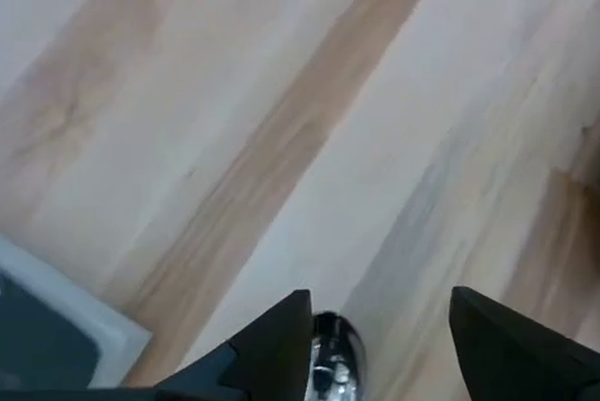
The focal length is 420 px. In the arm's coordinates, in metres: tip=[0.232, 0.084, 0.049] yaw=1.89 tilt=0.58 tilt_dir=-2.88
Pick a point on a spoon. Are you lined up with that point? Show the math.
Spoon: pixel (334, 391)
Where the gripper would land: (362, 315)
Error right in the picture: about -0.012 m
Error up in the picture: about -0.028 m
Picture right, in the arm's axes = (cos(yaw), sin(yaw)) = (cos(1.89), sin(1.89)) = (-0.314, 0.949)
Picture up, in the arm's axes = (-sin(yaw), cos(yaw)) = (-0.949, -0.314)
Move = error right * picture right + error up * picture up = -0.012 * (-0.314, 0.949) + (-0.028) * (-0.949, -0.314) = (0.030, -0.003) m
Goal = tip + move = (0.232, 0.084) + (0.030, -0.003) = (0.262, 0.081) m
Distance to move = sqrt(0.030^2 + (-0.003)^2) = 0.030 m
Lined up (within 0.02 m)? 0.030 >= 0.02, so no
